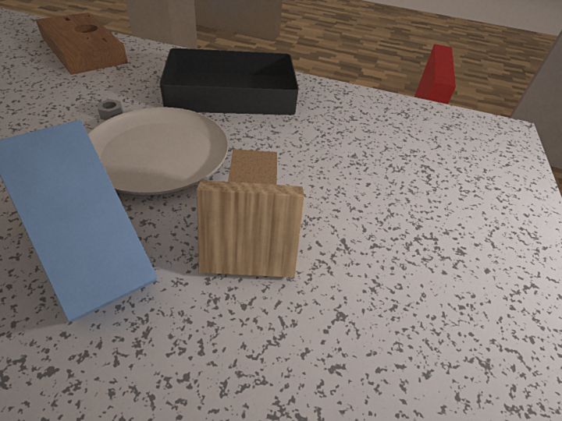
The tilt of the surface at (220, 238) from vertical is 20°.
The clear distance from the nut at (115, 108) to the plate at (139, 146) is 16 mm.
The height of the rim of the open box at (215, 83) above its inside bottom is 42 mm.
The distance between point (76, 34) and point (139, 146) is 342 mm.
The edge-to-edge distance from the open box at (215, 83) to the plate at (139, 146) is 16 mm.
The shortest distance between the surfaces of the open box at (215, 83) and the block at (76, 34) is 93 mm.
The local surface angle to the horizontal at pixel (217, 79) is 0°.
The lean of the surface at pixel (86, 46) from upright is 90°.
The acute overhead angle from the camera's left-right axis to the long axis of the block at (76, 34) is 52°.
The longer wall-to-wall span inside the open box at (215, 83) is 212 mm.
